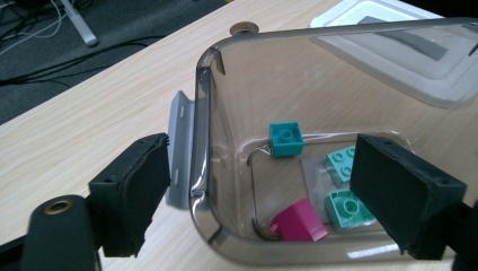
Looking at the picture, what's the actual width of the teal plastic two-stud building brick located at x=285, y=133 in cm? 3.4 cm
